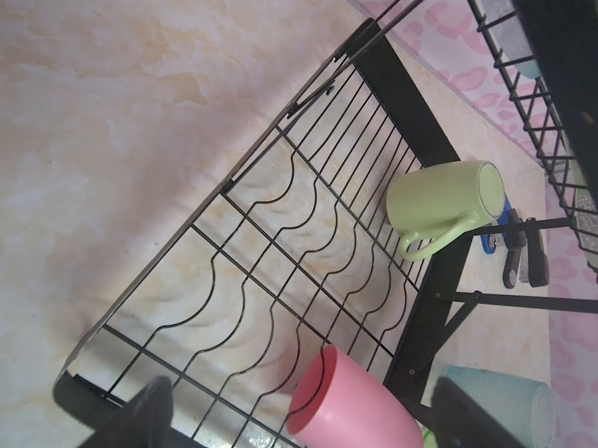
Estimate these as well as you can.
In a frame centered on the pale-green mug with image x pointing right, is the x coordinate of the translucent pink cup negative or positive?
Negative

Reading the picture as a north-up map, is the translucent pink cup further south than the pale-green mug?
Yes

An instruction says 'move ___ from the pale-green mug to reach the translucent pink cup' in the camera's view. Which word would make it wrong, left or right?
Right

With y measured upward from the image's bottom edge, is the y of the translucent pink cup less than the y of the pale-green mug?
Yes

